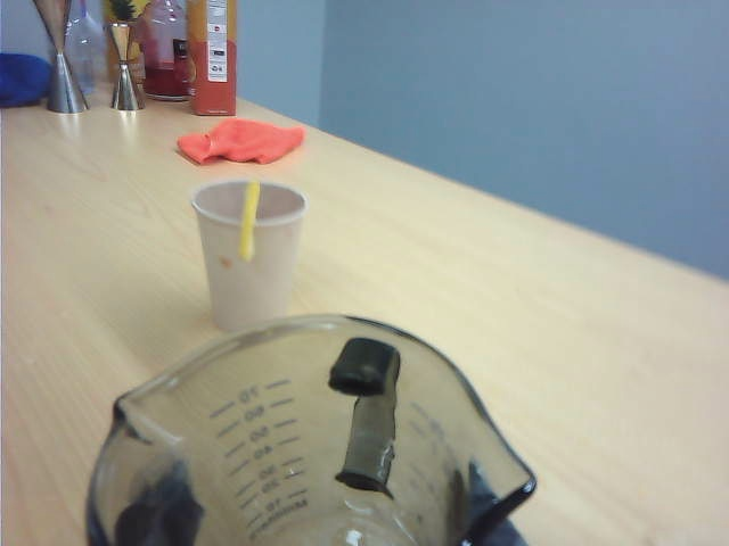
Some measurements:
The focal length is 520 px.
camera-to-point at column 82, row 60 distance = 86.6 cm
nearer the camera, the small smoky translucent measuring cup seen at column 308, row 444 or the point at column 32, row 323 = The small smoky translucent measuring cup seen at column 308, row 444
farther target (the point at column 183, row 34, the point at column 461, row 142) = The point at column 461, row 142
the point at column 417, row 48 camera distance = 197.6 cm
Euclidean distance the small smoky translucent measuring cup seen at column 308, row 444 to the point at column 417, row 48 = 207.8 cm
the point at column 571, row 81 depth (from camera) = 153.0 cm
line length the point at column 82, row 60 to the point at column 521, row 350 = 86.7 cm
